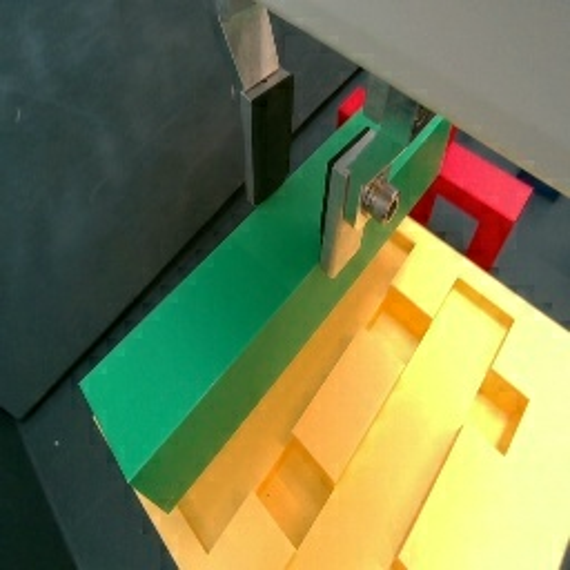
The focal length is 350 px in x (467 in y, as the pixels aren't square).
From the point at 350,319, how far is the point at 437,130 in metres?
0.11

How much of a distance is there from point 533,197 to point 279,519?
32.0cm

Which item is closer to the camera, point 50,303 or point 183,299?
point 183,299

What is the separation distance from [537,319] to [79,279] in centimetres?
34.0

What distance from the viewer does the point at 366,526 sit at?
0.19 metres

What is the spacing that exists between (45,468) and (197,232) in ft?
0.62

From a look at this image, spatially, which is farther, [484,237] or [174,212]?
[174,212]

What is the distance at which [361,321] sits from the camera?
0.24 metres

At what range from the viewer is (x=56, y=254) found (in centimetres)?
28.1

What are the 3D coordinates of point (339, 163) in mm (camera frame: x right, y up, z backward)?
(19, 29, -107)

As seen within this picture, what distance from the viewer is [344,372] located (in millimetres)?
218

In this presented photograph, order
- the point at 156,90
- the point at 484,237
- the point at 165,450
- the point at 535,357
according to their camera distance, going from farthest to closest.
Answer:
1. the point at 156,90
2. the point at 484,237
3. the point at 535,357
4. the point at 165,450

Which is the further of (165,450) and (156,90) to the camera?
(156,90)

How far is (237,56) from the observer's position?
0.12m

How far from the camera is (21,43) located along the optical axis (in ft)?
0.87

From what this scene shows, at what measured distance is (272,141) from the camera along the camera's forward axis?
0.14 m

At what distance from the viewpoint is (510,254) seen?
0.30 metres

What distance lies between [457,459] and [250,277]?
0.14 meters

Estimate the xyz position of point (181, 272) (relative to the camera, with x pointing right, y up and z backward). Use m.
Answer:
(-0.091, 0.010, -0.328)

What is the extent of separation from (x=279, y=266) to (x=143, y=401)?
6.2 cm

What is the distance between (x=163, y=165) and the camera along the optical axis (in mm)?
319

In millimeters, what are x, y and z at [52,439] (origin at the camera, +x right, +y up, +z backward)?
(-177, -90, -271)

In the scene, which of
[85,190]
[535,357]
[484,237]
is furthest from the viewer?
[85,190]
